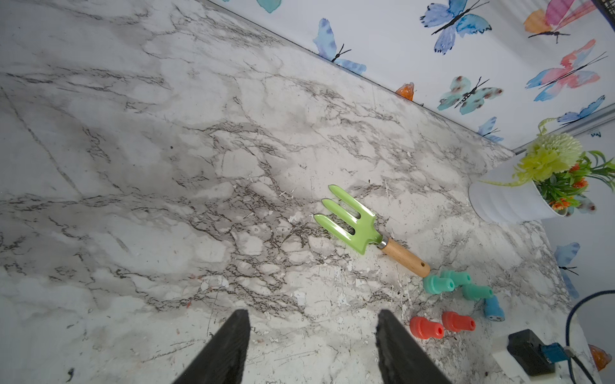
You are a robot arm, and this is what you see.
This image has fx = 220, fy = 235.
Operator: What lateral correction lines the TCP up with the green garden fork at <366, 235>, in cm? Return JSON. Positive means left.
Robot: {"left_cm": -8.3}
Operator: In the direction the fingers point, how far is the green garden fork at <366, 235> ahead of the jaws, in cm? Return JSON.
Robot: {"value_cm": 19.8}
